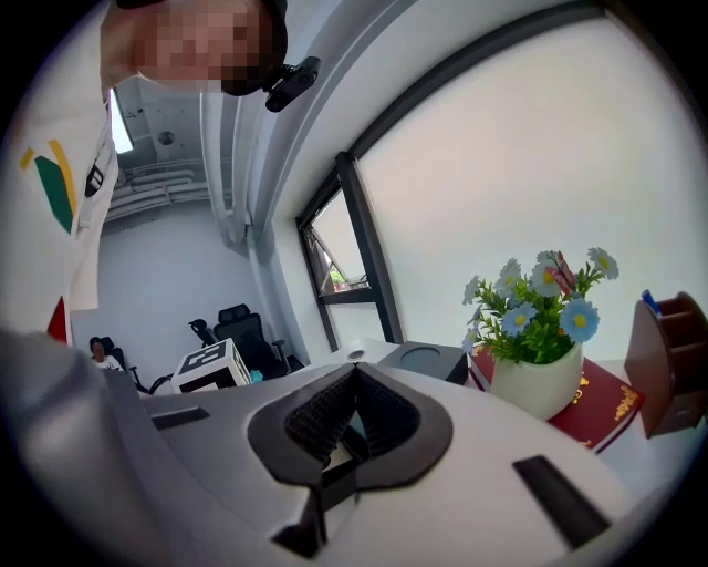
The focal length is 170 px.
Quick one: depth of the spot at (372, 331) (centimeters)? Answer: The depth is 120.0 cm.
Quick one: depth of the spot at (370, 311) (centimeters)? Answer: The depth is 116.2 cm.
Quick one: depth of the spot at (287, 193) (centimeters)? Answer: The depth is 112.2 cm.
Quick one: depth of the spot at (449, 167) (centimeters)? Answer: The depth is 54.2 cm.
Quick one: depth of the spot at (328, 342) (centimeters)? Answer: The depth is 165.5 cm.
